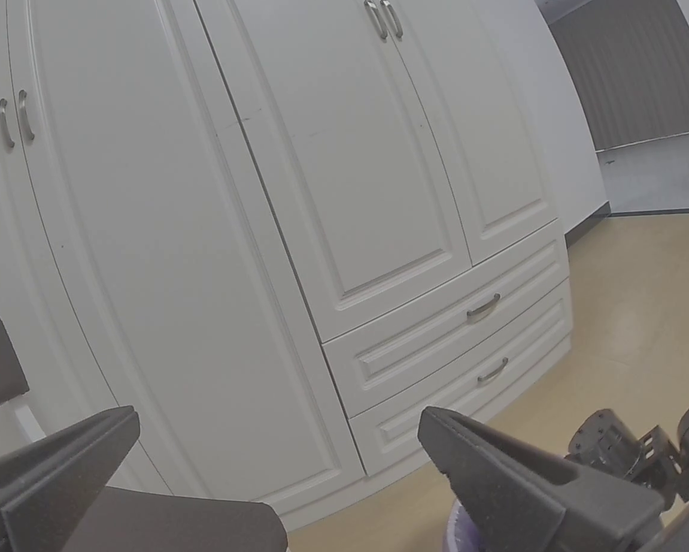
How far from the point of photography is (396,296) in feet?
2.115

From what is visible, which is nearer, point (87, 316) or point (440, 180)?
point (87, 316)

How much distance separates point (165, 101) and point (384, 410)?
757mm

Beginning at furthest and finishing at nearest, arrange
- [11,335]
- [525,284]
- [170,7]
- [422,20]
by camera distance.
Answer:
[525,284] → [422,20] → [170,7] → [11,335]

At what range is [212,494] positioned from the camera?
1.747 feet

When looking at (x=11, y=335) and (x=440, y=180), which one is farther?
(x=440, y=180)

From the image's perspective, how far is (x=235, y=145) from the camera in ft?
1.618

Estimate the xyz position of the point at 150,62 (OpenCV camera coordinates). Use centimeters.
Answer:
(-33.4, -39.1, 41.3)

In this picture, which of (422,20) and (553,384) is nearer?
(422,20)

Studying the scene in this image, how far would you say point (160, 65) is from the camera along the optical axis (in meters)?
0.421

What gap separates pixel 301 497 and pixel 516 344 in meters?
0.664

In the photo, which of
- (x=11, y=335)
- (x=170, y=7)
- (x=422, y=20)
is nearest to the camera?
(x=11, y=335)

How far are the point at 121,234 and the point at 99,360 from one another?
0.232 meters

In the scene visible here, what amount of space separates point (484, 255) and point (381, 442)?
1.620ft

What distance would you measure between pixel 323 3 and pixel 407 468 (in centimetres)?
109.7

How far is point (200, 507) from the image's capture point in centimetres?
25.9

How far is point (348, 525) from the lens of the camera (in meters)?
0.623

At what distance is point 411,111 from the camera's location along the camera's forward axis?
0.629m

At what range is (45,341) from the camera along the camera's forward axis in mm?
385

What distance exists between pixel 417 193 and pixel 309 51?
1.195 ft

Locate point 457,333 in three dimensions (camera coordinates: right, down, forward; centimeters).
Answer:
(26.4, 13.3, 71.8)

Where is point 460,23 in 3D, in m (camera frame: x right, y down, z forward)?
(0.344, -0.659, 0.677)

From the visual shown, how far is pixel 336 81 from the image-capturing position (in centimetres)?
55.7
